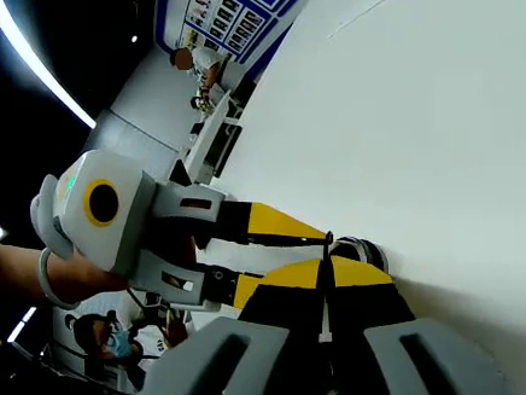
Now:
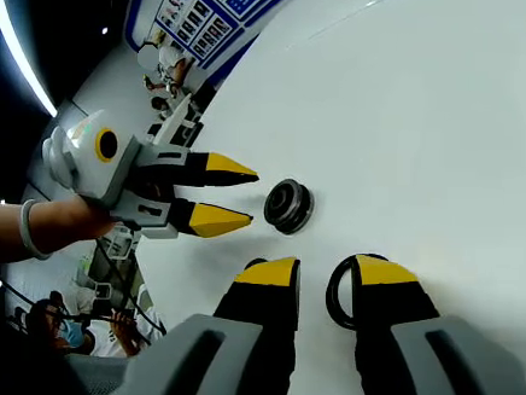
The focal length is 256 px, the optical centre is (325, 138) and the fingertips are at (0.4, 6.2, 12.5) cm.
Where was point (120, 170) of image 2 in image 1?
[129, 231]
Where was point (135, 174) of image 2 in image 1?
[154, 226]
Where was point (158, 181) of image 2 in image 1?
[189, 233]
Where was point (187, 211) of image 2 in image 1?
[229, 286]
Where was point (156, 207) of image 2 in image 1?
[185, 277]
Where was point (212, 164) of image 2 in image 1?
[257, 225]
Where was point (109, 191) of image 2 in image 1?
[118, 260]
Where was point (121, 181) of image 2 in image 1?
[133, 242]
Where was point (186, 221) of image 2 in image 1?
[229, 299]
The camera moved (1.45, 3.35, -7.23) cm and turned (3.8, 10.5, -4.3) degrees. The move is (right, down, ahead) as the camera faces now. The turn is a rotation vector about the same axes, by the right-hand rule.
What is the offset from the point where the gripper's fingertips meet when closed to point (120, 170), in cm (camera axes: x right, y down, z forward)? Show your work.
In image 1: (129, 231)
Lens distortion: too large to triangulate
Estimated depth ≈ 16.6 cm
Right of the camera ≈ -17.7 cm
Down from the camera ≈ 2.8 cm
Offset = (right, down, depth) - fingertips = (-17.7, 2.8, 16.6) - (0.4, 6.2, 12.5) = (-18.1, -3.4, 4.1) cm
Would closing now pinch that exact spot? no
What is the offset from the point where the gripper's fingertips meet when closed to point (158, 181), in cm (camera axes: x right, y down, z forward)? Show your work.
In image 1: (189, 233)
Lens distortion: too large to triangulate
Estimated depth ≈ 20.5 cm
Right of the camera ≈ -16.0 cm
Down from the camera ≈ 4.1 cm
Offset = (right, down, depth) - fingertips = (-16.0, 4.1, 20.5) - (0.4, 6.2, 12.5) = (-16.4, -2.1, 8.0) cm
Would closing now pinch that exact spot? no
